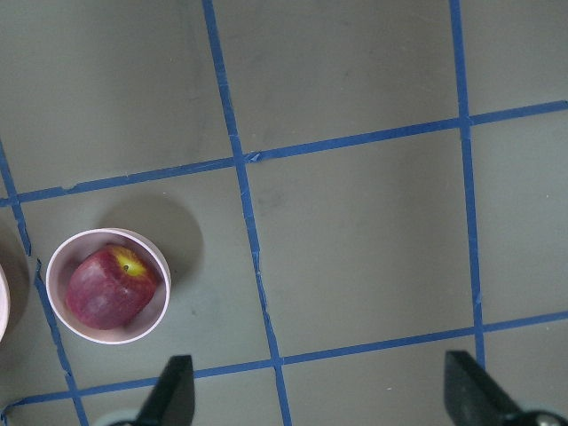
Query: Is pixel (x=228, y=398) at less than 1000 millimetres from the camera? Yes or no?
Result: Yes.
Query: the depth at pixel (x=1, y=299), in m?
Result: Approximately 0.441 metres.
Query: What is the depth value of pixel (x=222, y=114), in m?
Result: Approximately 0.414 metres.
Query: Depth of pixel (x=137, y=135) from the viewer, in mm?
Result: Approximately 418 millimetres.
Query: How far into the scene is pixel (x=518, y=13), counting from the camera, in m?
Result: Approximately 0.395 metres.
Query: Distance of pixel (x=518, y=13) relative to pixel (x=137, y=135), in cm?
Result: Approximately 39.3 centimetres.
